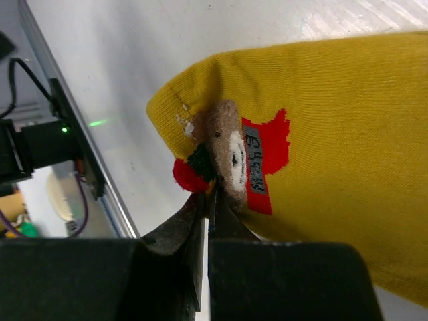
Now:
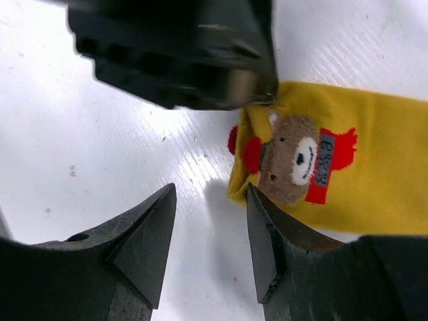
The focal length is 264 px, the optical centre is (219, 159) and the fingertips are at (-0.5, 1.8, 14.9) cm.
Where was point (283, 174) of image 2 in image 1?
[227, 176]
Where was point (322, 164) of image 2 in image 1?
[253, 165]
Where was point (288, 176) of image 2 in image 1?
[230, 179]
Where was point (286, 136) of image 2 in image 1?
[219, 129]
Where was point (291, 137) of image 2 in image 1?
[224, 131]
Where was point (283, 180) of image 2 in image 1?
[228, 183]
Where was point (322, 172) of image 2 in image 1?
[256, 175]
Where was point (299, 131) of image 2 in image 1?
[228, 122]
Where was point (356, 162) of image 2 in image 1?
[291, 162]
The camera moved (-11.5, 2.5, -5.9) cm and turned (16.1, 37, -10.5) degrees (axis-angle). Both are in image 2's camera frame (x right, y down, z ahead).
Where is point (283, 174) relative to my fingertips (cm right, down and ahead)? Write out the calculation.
In image 1: (227, 176)
Lens distortion: small
With the camera's turn undone = (227, 176) rotated by (-16.1, -37, 10.5) degrees = (12, 252)
Parallax in x = 12 − 283 = -271 px
Pixels from centre = 12 − 219 = -207 px
Depth = (focal length × move right − pixels from centre × move ahead) ÷ parallax = (264 × (-11.5) − (-207) × (-5.9)) ÷ (-271) = (-3036 − 1221.3) ÷ (-271) = -4257.3 ÷ (-271) = 15.7 cm
Right of the camera = (x − centre x) × depth ÷ focal length = (283 − 219) × 15.7 ÷ 264 = 3.8 cm
Down from the camera = (y − centre y) × depth ÷ focal length = (174 − 159) × 15.7 ÷ 264 = 0.9 cm
Offset = (right, down, depth) − fingertips = (3.8, 0.9, 15.7) − (-0.5, 1.8, 14.9) = (4.3, -0.9, 0.8) cm
Would the fingertips close on that exact spot? maybe
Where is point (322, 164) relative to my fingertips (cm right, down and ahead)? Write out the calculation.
In image 1: (253, 165)
Lens distortion: small
With the camera's turn undone = (253, 165) rotated by (-16.1, -37, 10.5) degrees = (55, 240)
Parallax in x = 55 − 322 = -267 px
Pixels from centre = 55 − 219 = -164 px
Depth = (focal length × move right − pixels from centre × move ahead) ÷ parallax = (264 × (-11.5) − (-164) × (-5.9)) ÷ (-267) = (-3036 − 967.6) ÷ (-267) = -4003.6 ÷ (-267) = 15.0 cm
Right of the camera = (x − centre x) × depth ÷ focal length = (322 − 219) × 15.0 ÷ 264 = 5.9 cm
Down from the camera = (y − centre y) × depth ÷ focal length = (164 − 159) × 15.0 ÷ 264 = 0.3 cm
Offset = (right, down, depth) − fingertips = (5.9, 0.3, 15.0) − (-0.5, 1.8, 14.9) = (6.4, -1.5, 0.1) cm
Would the fingertips close on that exact spot? no
